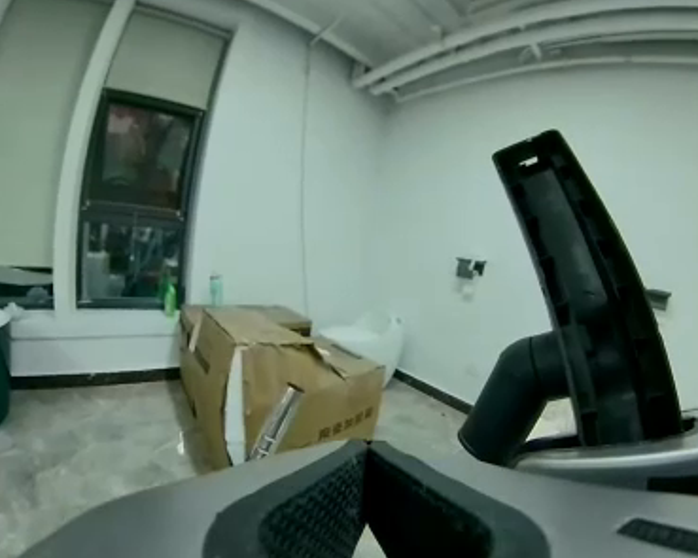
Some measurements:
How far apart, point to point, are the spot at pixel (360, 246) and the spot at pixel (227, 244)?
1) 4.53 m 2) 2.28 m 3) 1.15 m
3)
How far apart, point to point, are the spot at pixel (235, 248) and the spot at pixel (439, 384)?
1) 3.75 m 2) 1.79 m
2)
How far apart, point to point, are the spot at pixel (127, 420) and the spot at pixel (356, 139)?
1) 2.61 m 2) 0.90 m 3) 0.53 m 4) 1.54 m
1)
